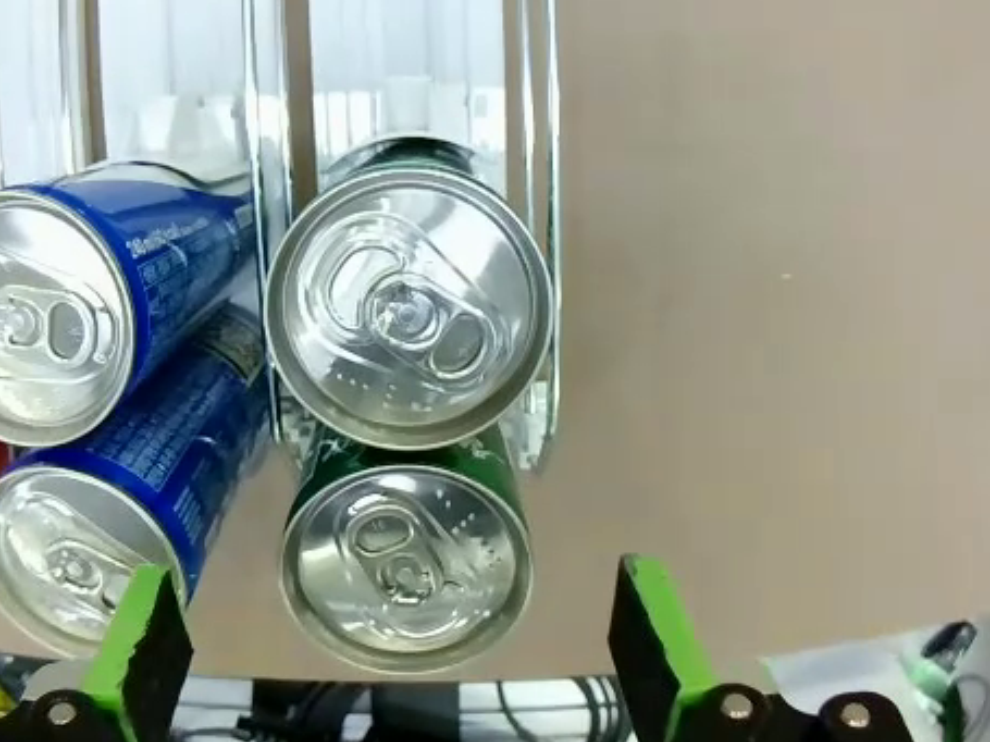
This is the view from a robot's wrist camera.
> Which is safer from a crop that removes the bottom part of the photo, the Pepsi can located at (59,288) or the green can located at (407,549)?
the Pepsi can
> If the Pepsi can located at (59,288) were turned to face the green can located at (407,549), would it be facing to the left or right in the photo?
right
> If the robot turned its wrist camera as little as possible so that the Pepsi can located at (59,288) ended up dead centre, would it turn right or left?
left
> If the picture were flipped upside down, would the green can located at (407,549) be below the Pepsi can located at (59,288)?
no
